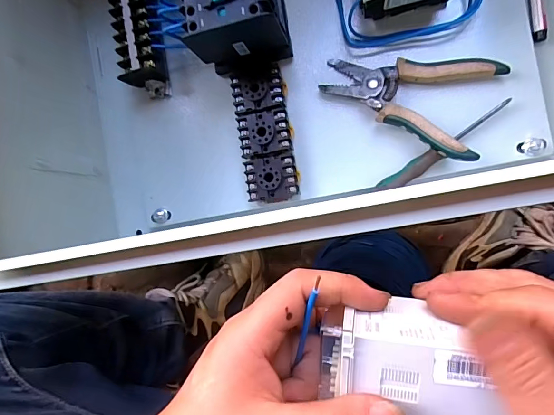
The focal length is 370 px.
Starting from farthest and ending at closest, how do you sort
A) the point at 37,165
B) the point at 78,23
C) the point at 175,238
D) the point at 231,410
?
the point at 78,23
the point at 37,165
the point at 175,238
the point at 231,410

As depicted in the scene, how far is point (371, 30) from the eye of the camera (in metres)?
0.37

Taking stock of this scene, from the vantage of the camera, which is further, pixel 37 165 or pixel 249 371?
pixel 37 165

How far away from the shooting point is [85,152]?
1.322 feet

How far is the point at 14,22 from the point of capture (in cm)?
33.5

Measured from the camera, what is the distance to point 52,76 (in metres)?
0.37

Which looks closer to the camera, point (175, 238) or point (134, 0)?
point (175, 238)

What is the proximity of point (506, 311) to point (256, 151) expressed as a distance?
26.0cm

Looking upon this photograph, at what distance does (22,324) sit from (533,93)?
0.49 metres

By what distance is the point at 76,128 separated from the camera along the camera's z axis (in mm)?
394

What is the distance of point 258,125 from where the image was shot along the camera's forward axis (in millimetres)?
366

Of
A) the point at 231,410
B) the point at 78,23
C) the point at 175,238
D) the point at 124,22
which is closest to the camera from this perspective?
the point at 231,410

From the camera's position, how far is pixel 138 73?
381mm

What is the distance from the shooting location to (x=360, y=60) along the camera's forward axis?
36.7 centimetres

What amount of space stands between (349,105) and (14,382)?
0.35 meters

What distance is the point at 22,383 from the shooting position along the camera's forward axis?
256 mm

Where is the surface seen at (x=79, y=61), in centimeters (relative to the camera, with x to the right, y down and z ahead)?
(-22.0, -16.2, 41.4)

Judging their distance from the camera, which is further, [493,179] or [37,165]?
[37,165]

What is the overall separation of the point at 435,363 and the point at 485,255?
0.39 m

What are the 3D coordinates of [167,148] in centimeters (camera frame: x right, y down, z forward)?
(-12.2, -6.5, 41.4)

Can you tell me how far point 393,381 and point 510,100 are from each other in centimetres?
29.0

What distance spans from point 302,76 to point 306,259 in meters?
0.38

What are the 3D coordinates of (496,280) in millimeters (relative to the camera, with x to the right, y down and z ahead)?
(107, 36, 183)
